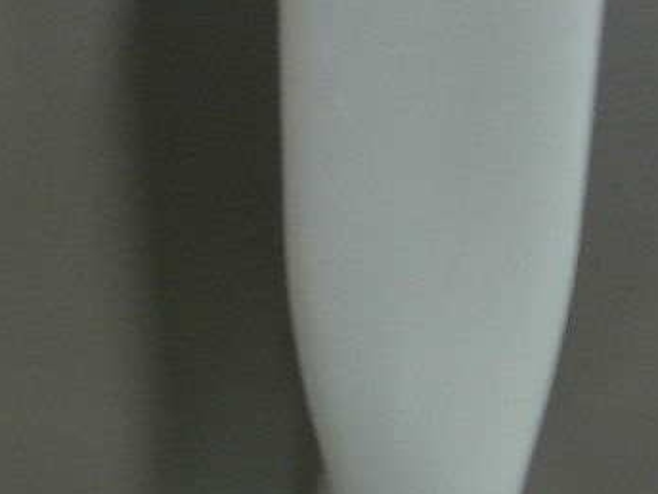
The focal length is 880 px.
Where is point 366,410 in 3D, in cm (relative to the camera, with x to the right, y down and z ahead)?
(0.6, 2.5, 13.4)

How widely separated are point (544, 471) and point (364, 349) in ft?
0.303

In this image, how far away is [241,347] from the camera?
7.79 inches

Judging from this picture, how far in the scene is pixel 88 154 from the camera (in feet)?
0.628

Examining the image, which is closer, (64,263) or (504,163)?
(504,163)

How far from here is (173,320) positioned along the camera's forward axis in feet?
0.645

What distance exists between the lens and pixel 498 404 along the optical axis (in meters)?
0.134

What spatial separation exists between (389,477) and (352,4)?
0.071 m

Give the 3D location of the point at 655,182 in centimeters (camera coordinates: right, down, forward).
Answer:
(7.3, -1.4, 19.7)

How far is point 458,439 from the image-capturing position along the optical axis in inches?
5.26

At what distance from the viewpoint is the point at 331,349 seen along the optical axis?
13.5 centimetres

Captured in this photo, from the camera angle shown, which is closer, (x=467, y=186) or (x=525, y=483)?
(x=467, y=186)

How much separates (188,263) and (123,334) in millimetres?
21

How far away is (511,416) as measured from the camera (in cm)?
13.5

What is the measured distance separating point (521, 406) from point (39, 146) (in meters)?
0.117

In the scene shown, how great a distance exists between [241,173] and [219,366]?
0.044 metres

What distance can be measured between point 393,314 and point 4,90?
4.22 inches

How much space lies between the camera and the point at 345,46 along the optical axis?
125 millimetres

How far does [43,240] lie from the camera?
0.193m

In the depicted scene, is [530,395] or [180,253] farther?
[180,253]

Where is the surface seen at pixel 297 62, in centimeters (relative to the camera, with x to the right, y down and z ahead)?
(-0.5, -2.7, 13.0)
